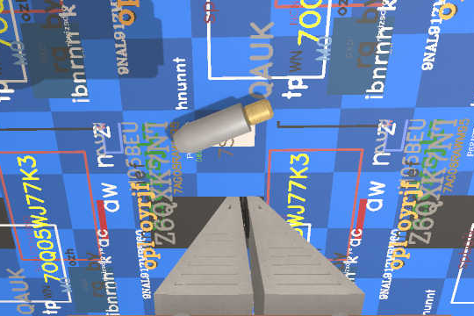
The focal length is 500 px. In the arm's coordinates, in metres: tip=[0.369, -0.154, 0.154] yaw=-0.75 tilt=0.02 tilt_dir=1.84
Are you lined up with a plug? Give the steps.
Plug: at (221, 125)
Spot straight below the gripper: (235, 95)
Gap right in the image ≈ -0.007 m
Gap up in the image ≈ -0.010 m
Image right, in the arm's axes = (cos(yaw), sin(yaw)) = (cos(-0.75), sin(-0.75)) = (0.732, -0.682)
Image up, in the arm's axes = (-sin(yaw), cos(yaw)) = (0.682, 0.732)
Move = gap right × image right + gap up × image up = -0.007 × (0.732, -0.682) + (-0.010) × (0.682, 0.732) = (-0.012, -0.003) m
New position = tip + move = (0.369, -0.154) + (-0.012, -0.003) = (0.357, -0.157) m
Distance to move = √((-0.012)² + (-0.003)²) = 0.012 m
Lined up (within 0.02 m)? 0.012 < 0.02, so yes
